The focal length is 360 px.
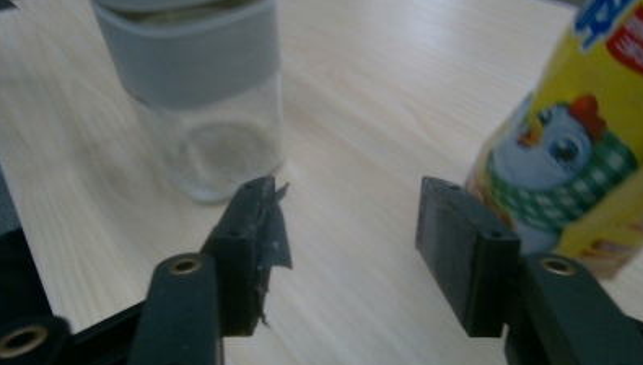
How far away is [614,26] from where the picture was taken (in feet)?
0.344

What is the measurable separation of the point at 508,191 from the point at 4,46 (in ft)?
1.461

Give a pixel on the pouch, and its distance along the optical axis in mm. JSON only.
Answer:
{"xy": [590, 123], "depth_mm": 115}

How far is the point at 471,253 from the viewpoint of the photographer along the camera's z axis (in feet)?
0.241

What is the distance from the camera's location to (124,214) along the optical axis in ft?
0.647

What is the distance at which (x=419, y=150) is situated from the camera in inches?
9.52

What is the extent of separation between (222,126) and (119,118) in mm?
130

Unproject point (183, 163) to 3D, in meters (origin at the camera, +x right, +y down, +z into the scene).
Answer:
(-0.075, -0.010, 0.190)

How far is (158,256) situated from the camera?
179mm

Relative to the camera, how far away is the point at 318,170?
0.226 metres

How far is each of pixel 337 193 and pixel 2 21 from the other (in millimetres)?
422

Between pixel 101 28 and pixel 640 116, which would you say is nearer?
pixel 640 116

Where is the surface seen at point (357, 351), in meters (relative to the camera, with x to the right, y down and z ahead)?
(0.015, 0.071, 0.150)

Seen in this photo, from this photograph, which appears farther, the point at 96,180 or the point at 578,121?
the point at 96,180

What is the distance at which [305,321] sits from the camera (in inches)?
6.22

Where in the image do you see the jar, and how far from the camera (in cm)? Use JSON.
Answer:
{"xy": [202, 98], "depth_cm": 15.8}

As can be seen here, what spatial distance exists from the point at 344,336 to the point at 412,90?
213mm

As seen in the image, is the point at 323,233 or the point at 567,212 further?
the point at 323,233

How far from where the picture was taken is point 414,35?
1.222ft
